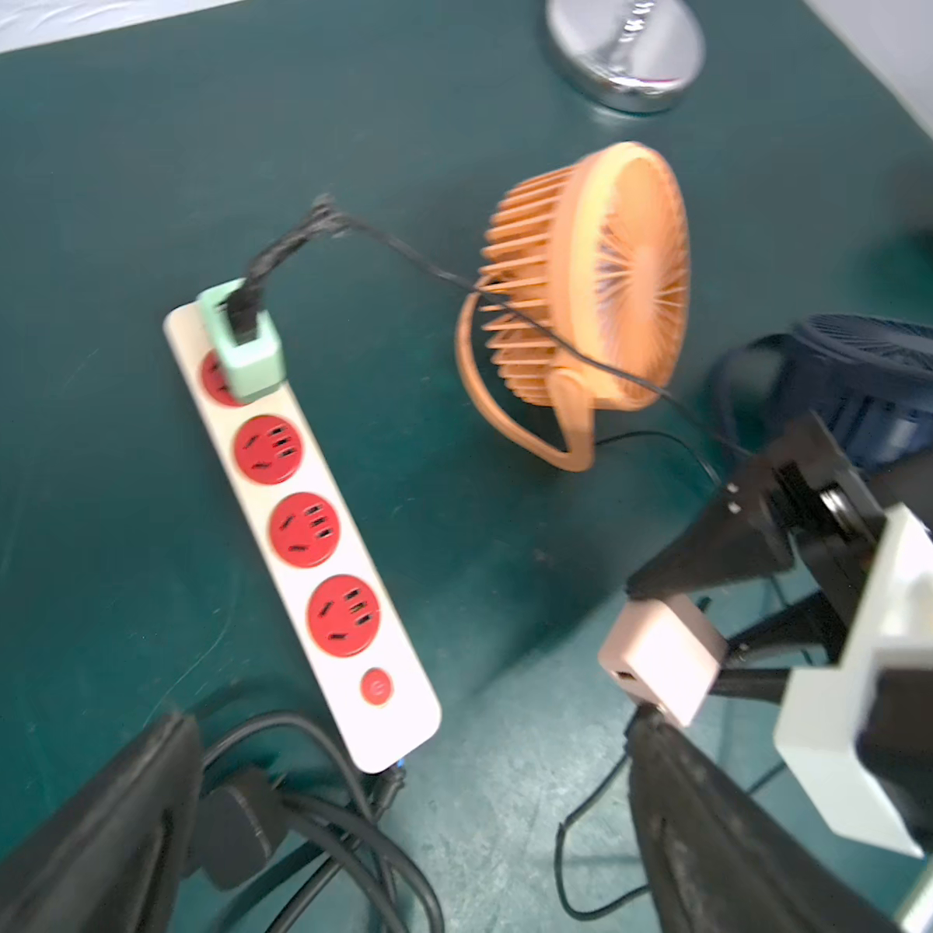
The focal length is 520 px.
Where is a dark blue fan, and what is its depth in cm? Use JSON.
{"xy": [903, 380], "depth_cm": 26.9}
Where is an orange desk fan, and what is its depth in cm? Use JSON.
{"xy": [590, 283], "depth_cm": 24.1}
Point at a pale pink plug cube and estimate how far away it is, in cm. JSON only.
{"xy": [661, 655], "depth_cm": 21.3}
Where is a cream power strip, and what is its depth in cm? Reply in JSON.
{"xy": [299, 525], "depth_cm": 26.2}
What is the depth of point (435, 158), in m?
0.392
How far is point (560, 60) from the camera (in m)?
0.437
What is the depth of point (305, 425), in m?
0.283
